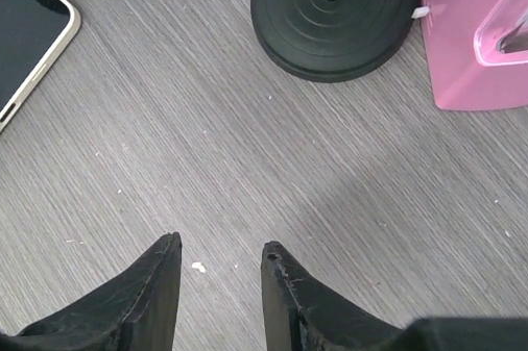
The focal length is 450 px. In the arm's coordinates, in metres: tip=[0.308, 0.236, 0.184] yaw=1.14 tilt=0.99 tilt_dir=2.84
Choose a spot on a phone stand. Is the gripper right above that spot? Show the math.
Phone stand: at (331, 7)
Where the gripper would land: (269, 245)
Gap right in the image ≈ 0.045 m
Gap up in the image ≈ 0.157 m
Image right, in the arm's axes = (cos(yaw), sin(yaw)) = (cos(1.14), sin(1.14)) = (0.418, 0.909)
Image up, in the arm's axes = (-sin(yaw), cos(yaw)) = (-0.909, 0.418)
Move = gap right × image right + gap up × image up = 0.045 × (0.418, 0.909) + 0.157 × (-0.909, 0.418) = (-0.124, 0.107) m
New position = tip + move = (0.308, 0.236) + (-0.124, 0.107) = (0.184, 0.343) m
Length of the move = √((-0.124)² + 0.107²) = 0.164 m
Lined up (within 0.02 m)? 0.164 ≥ 0.02, so no
